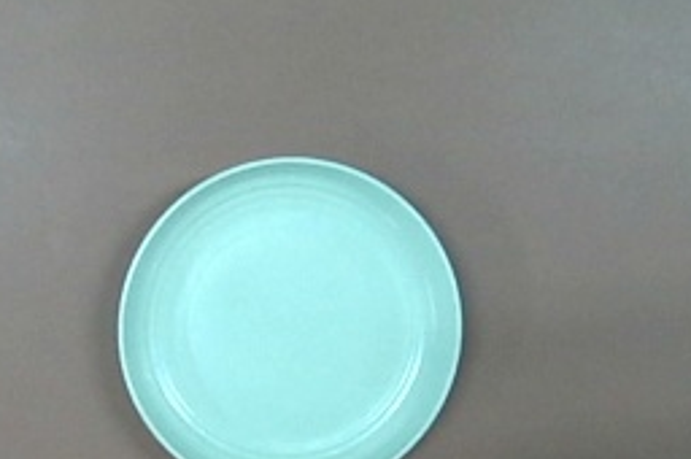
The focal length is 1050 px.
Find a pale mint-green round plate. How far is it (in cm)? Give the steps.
Position in the image: (290, 303)
Edges: (120, 328), (460, 328)
Apparent size = 460 − 120 = 340 px
Actual size ≈ 19.8 cm
Distance from the camera = focal length × actual size ÷ apparent size = 1050 × 19.8 ÷ 340 = 61.1 cm
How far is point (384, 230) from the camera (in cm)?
61.4
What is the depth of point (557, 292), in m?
0.630
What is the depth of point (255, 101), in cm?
61.2
